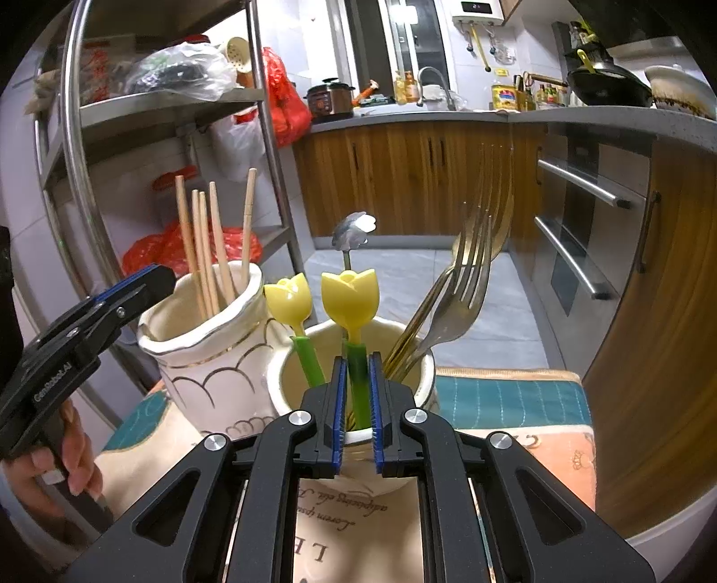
1. How far does the printed cloth at (501, 399) lie from the point of view of this shot? Reply in plain English.
The camera is 19.2 cm from the printed cloth at (501, 399).
2. Given 20 cm, is the flower-topped spoon at (356, 226) nearer the camera than that? Answer yes or no.
Yes.
3. If you stretched a string from the spot at (406, 350) straight to the flower-topped spoon at (356, 226), how long would it be? Reply in plain English.
Around 7.3 cm, point to point.
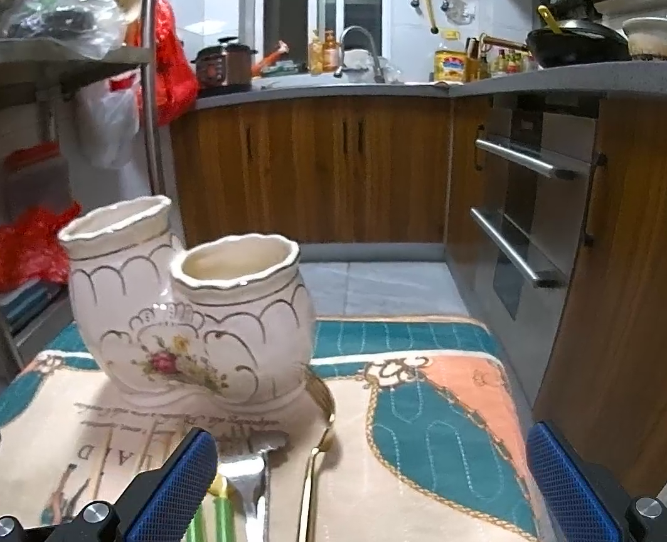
4. How far does the tablecloth at (436, 509) lie from the point of view of this shot? Reply in plain English.
The camera is 16.4 cm from the tablecloth at (436, 509).
5. Given 80 cm, is the spot at (222, 150) nearer the camera than that? Answer yes or no.
No.
6. If you stretched a string from the tablecloth at (436, 509) straight to the spot at (314, 201), how long would it be? Reply in plain English.
Around 155.0 cm, point to point.
